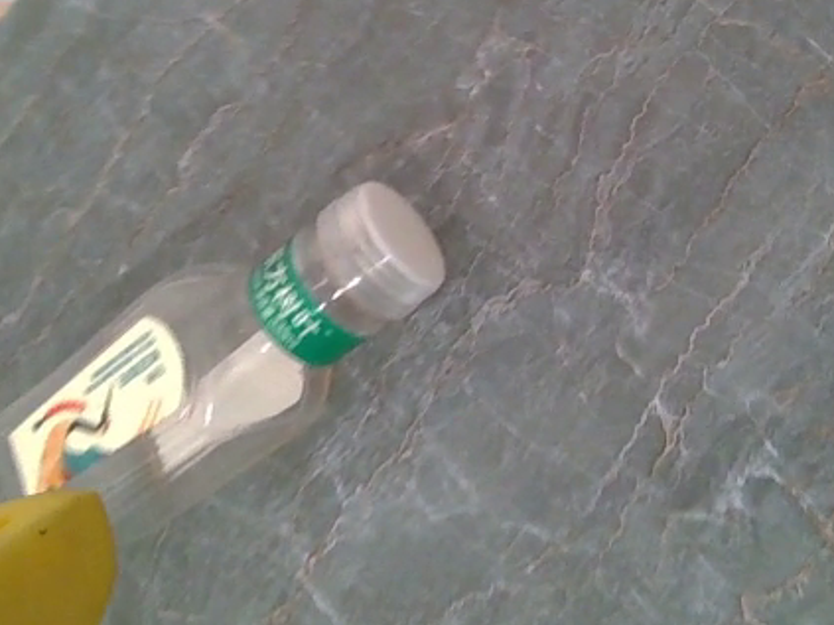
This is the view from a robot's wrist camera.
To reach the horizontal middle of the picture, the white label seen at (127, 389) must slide right.
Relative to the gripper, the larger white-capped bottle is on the left.
